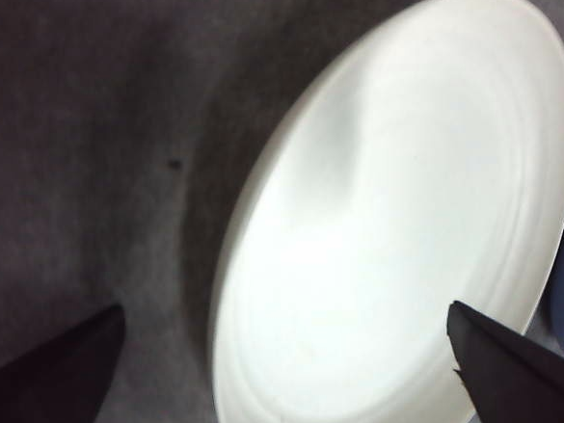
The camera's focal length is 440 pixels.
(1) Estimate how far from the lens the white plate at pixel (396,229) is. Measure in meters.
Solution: Close to 0.184 m.
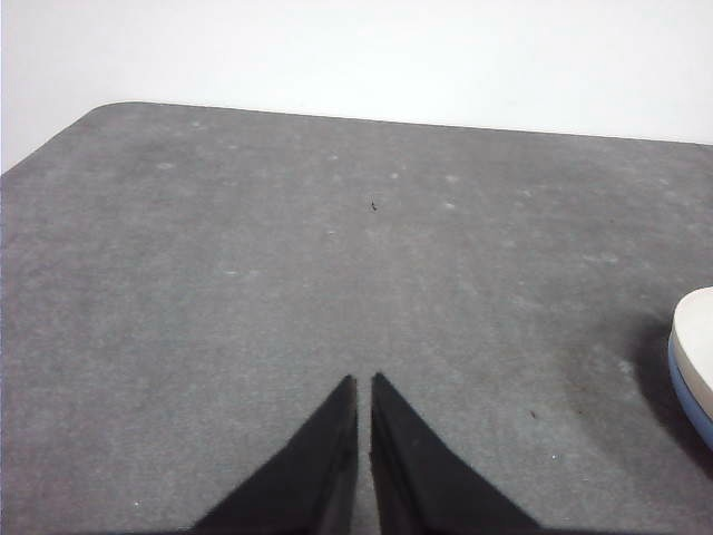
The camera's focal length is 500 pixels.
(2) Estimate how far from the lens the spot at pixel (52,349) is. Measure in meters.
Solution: Close to 0.290 m.
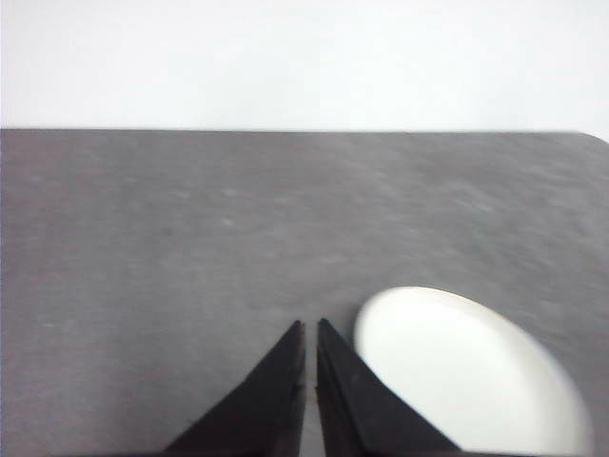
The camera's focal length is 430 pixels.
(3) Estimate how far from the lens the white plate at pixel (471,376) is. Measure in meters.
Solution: Close to 0.427 m.
